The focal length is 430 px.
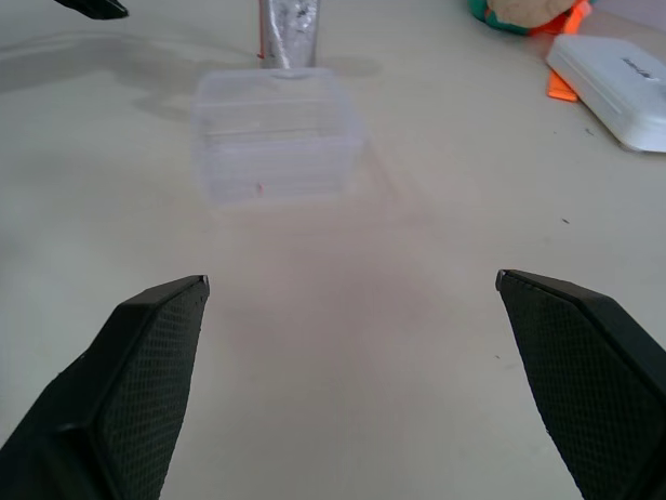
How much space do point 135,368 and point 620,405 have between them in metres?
0.072

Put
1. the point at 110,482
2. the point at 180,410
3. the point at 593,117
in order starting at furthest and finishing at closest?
the point at 593,117 > the point at 180,410 > the point at 110,482

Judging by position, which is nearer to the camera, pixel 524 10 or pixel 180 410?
pixel 180 410

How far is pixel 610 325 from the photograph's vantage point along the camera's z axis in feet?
0.228

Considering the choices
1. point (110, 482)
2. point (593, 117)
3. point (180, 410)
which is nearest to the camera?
point (110, 482)

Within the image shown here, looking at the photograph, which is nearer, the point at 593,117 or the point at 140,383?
the point at 140,383

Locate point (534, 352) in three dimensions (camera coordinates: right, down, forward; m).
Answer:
(0.041, 0.021, 0.088)

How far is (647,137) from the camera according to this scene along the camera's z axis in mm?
350

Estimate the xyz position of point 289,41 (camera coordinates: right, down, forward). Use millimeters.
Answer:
(-39, -182, 369)

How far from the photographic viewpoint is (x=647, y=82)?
391mm

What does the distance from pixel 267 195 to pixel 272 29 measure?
0.558ft

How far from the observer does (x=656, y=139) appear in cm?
34.7

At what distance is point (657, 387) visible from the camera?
0.059 meters

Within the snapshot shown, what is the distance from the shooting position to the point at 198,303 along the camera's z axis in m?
0.096

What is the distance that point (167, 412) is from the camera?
0.074 meters

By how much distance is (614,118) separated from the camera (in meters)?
0.377

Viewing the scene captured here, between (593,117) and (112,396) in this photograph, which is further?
(593,117)

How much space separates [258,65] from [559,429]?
0.406 metres

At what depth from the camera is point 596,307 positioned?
0.240 feet

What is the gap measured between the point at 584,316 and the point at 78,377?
8.0cm

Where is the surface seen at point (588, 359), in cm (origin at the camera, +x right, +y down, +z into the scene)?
(4.2, 1.8, 7.1)

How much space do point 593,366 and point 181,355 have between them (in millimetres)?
73

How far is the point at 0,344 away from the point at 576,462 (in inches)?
9.16
